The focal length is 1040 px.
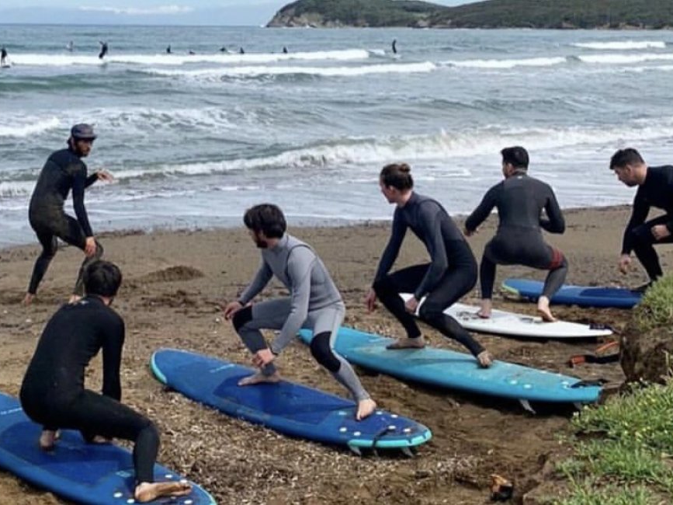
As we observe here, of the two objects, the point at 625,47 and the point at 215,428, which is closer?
the point at 215,428

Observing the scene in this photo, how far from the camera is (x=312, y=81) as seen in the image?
37553 mm

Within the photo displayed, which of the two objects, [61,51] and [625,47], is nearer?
[61,51]

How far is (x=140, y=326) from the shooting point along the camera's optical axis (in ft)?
28.7

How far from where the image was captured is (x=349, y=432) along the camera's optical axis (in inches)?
242

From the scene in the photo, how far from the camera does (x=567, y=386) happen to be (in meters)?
6.82

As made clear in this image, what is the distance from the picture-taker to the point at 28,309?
30.4 ft

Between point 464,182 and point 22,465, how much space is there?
1237 centimetres

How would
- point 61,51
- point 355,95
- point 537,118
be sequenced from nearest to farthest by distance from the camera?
point 537,118 < point 355,95 < point 61,51

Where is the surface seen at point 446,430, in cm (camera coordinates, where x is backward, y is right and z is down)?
(-660, 70, 112)

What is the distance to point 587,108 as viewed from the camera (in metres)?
29.2

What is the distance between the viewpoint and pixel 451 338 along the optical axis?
756cm

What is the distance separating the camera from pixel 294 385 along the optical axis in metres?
6.94

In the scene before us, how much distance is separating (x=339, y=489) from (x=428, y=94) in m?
27.3

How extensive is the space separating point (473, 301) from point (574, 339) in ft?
5.19

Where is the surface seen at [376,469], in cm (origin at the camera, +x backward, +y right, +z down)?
(-590, 23, 123)

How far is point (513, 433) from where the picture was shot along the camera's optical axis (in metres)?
6.49

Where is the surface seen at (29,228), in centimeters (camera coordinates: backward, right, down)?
(-1321, -391, -31)

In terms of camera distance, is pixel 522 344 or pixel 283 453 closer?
pixel 283 453

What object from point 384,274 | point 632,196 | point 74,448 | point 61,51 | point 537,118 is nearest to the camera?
point 74,448

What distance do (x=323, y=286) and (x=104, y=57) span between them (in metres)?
48.2

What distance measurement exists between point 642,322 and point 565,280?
157 inches

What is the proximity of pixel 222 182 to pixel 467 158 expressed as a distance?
581 cm
